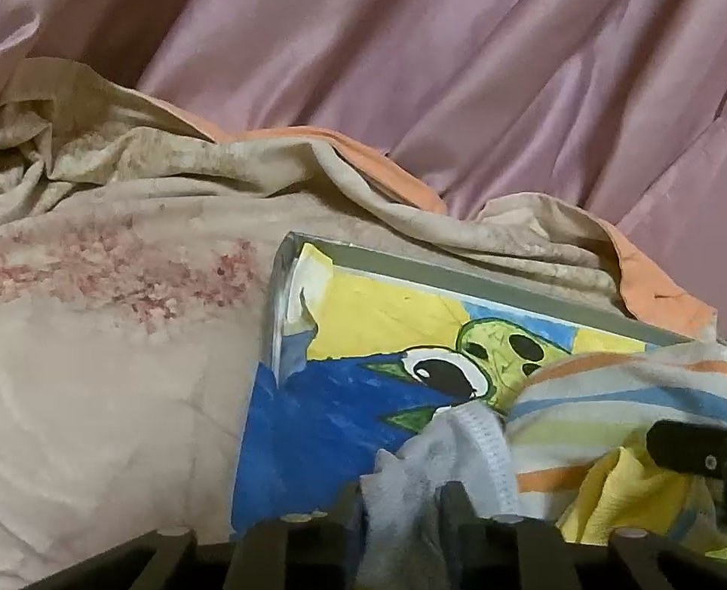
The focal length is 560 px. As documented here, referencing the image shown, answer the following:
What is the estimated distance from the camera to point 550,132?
48.4 centimetres

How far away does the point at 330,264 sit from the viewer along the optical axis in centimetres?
33.7

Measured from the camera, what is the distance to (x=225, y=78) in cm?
37.5

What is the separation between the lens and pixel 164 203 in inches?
13.85

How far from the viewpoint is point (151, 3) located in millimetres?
338

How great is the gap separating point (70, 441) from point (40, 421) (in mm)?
16

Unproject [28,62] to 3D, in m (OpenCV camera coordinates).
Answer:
(-0.206, -0.149, 0.282)

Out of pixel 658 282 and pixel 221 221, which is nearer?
pixel 221 221

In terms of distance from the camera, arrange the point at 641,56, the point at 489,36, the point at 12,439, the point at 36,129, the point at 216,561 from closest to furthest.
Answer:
the point at 216,561, the point at 12,439, the point at 36,129, the point at 489,36, the point at 641,56

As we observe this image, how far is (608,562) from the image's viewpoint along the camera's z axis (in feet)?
0.258

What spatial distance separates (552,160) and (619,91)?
0.094 metres

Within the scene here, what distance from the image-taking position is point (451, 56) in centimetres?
41.8

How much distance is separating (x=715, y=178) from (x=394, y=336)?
37.4 centimetres

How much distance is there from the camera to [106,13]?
315 mm

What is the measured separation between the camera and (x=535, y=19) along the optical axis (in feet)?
1.193

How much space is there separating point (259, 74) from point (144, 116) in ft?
0.284

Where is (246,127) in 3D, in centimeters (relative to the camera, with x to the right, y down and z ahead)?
(-8.5, -12.2, 39.2)

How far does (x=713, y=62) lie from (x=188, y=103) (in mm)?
440

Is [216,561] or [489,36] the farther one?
[489,36]

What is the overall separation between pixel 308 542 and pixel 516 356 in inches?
10.84

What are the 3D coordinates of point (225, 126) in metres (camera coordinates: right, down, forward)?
(-0.100, -0.123, 0.388)

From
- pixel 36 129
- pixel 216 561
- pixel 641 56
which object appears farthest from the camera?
pixel 641 56

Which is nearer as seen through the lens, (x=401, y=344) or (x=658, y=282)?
(x=401, y=344)
